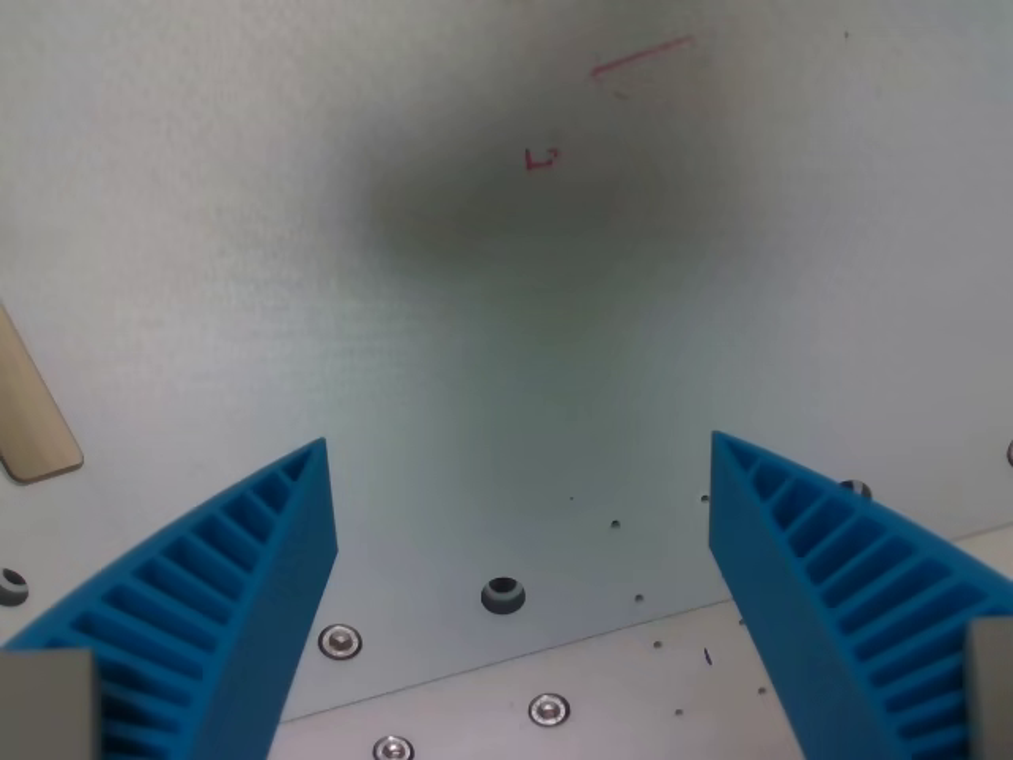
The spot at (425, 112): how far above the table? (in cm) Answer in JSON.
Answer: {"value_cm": 0.0}
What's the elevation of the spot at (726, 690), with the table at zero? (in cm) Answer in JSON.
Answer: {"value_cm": 2.2}
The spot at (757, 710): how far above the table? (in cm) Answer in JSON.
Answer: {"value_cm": 2.6}
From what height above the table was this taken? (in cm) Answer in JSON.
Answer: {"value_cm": 31.3}
